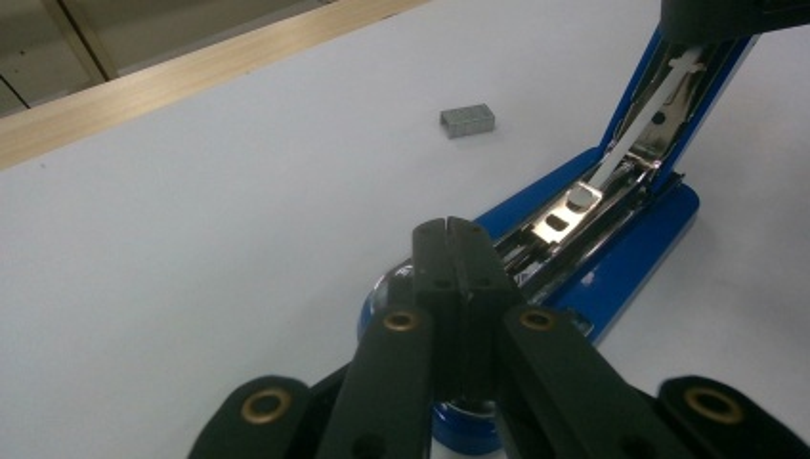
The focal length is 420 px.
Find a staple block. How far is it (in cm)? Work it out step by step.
Position in the image: (468, 119)
Endpoints: (442, 125), (493, 116)
Span in pixels = √((493 - 442)² + (125 - 116)²) = 52 px
True span ≈ 2.5 cm
Distance from the camera = focal length · true span / span in pixels = 420 · 2.5 / 52 = 20.2 cm
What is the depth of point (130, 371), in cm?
12.5
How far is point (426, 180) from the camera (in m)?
0.181
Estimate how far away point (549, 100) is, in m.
0.222
